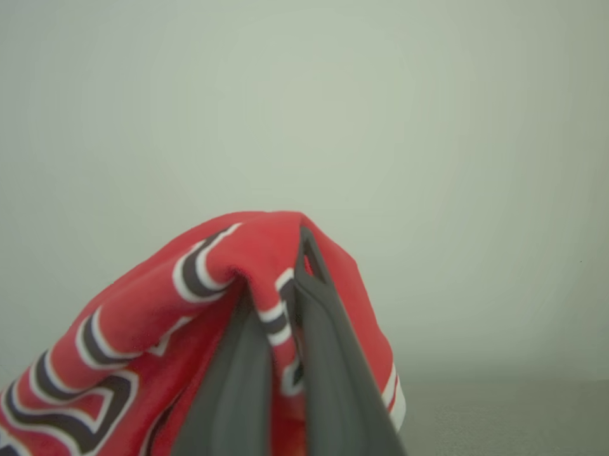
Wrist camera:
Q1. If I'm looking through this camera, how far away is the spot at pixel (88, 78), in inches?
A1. That's 20in.

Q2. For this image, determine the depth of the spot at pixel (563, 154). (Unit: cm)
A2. Roughly 66cm.

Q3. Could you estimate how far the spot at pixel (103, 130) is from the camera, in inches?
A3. 21in from the camera.

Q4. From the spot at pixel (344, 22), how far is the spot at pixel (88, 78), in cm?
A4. Close to 44cm.

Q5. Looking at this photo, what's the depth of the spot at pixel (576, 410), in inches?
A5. Its depth is about 19in.

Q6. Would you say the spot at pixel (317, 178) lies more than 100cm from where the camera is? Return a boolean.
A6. false

